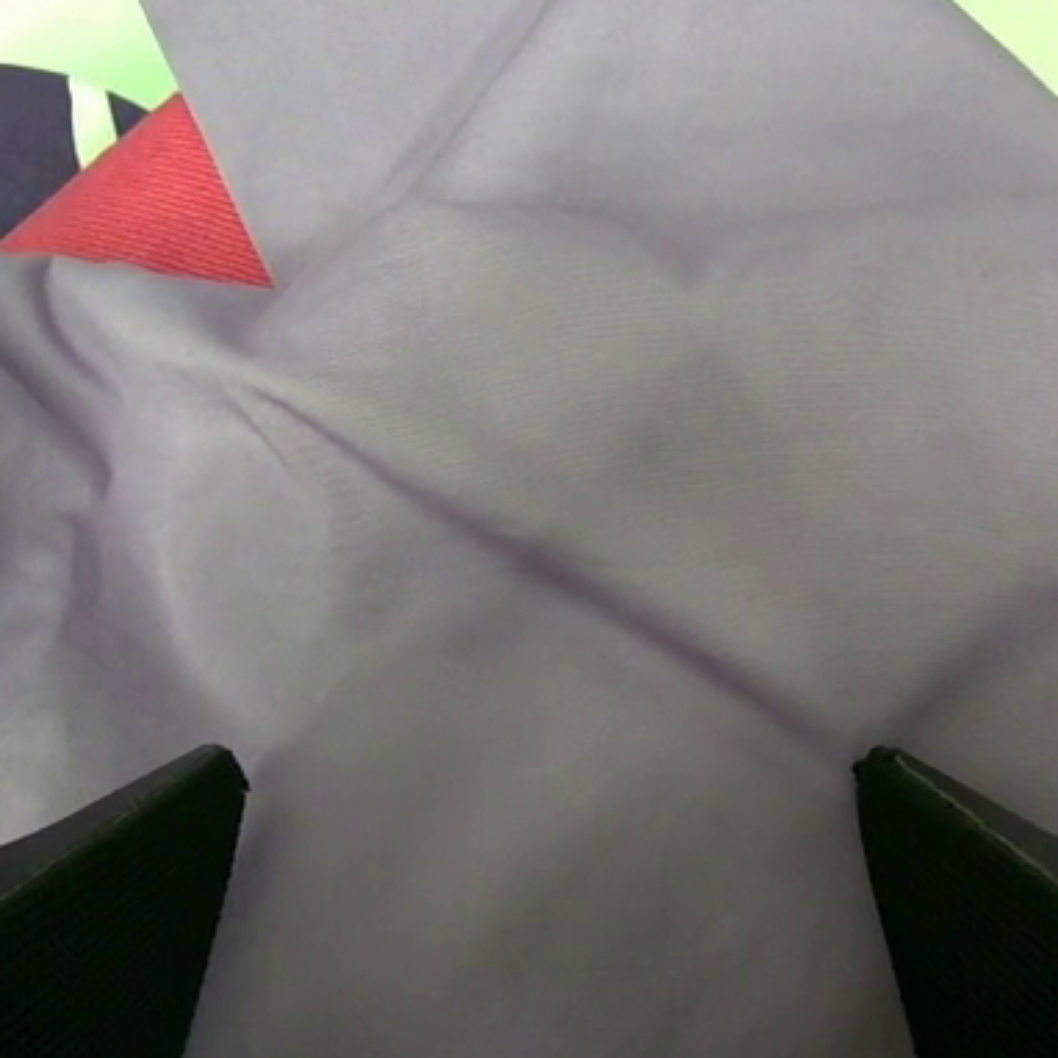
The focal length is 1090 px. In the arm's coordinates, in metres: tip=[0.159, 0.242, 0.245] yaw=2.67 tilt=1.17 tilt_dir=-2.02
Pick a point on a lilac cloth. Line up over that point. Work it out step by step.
Lilac cloth: at (577, 524)
Going straight down, the gripper lands at: (550, 766)
Offset right in the image: about 0.005 m
Offset up in the image: about 0.035 m
Image right, in the arm's axes = (cos(yaw), sin(yaw)) = (cos(2.67), sin(2.67)) = (-0.891, 0.454)
Image up, in the arm's axes = (-sin(yaw), cos(yaw)) = (-0.454, -0.891)
Move = offset right * image right + offset up * image up = 0.005 * (-0.891, 0.454) + 0.035 * (-0.454, -0.891) = (-0.020, -0.029) m
Target = tip + move = (0.159, 0.242) + (-0.020, -0.029) = (0.139, 0.213) m
Length of the move = sqrt((-0.020)^2 + (-0.029)^2) = 0.035 m
Lined up to begin with (within 0.02 m)? 0.035 >= 0.02, so no
